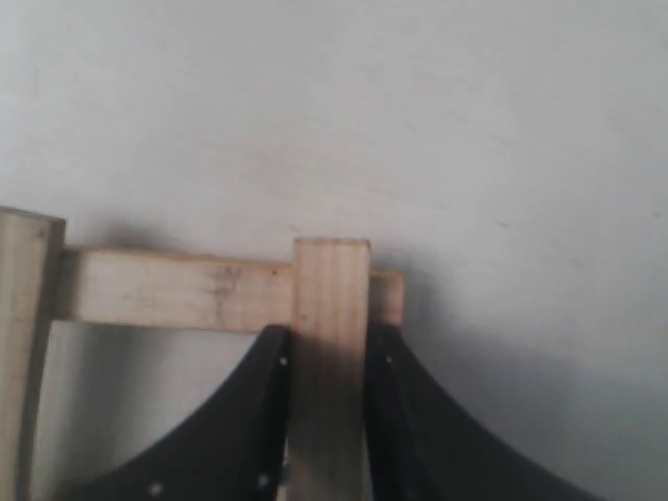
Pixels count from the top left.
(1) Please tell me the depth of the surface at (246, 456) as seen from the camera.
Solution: 68 millimeters
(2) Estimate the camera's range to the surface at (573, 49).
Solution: 136 millimeters
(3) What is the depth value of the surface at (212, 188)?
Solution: 140 millimeters
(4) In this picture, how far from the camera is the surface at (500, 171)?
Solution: 138 millimeters
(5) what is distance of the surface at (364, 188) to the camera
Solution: 139 millimeters
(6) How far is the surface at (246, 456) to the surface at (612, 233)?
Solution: 115 millimeters
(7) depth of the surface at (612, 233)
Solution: 139 millimeters
